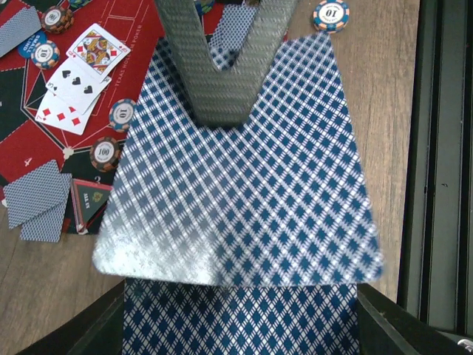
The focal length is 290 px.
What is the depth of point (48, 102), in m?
0.40
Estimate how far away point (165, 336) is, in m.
0.07
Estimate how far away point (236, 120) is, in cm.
8.2
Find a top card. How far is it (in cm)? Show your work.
Location: (96, 51)
Opposite edges: (82, 68), (112, 35)
Span in the image = sqrt((112 - 82)^2 + (68 - 35)^2) = 45 px
Physical span ≈ 6.2 cm
Depth = focal length * physical span / span in the image = 290 * 6.2 / 45 = 40.0 cm
